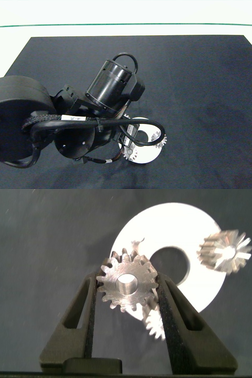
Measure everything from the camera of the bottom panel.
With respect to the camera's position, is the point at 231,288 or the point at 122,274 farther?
the point at 231,288

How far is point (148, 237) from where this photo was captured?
191mm

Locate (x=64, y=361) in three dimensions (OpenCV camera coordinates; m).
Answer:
(-0.023, 0.028, 0.060)

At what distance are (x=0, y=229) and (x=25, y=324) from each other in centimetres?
11.4

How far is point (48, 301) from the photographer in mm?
198

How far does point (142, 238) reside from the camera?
0.190 meters

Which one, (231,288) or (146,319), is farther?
(231,288)

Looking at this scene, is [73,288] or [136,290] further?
[73,288]

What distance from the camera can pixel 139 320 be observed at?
0.709 feet

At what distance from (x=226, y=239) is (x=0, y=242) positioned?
23.6 cm

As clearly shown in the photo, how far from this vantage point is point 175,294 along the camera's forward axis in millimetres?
102

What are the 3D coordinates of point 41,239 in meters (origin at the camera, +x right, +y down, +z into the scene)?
(-0.094, -0.049, 0.182)

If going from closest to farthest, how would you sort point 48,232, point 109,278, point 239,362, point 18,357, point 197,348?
point 197,348, point 109,278, point 48,232, point 18,357, point 239,362

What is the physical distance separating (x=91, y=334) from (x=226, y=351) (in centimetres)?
5.9

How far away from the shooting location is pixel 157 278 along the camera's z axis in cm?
11.7

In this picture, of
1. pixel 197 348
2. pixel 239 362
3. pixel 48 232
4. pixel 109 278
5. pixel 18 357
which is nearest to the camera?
pixel 197 348

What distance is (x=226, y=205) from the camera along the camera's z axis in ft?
0.652

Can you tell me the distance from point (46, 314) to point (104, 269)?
13.3 cm

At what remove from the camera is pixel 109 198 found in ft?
0.595

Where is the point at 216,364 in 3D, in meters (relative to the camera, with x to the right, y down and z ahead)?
(0.033, 0.030, 0.065)

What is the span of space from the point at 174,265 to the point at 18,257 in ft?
0.591

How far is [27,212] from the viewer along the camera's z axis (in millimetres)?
174

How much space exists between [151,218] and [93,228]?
63 millimetres
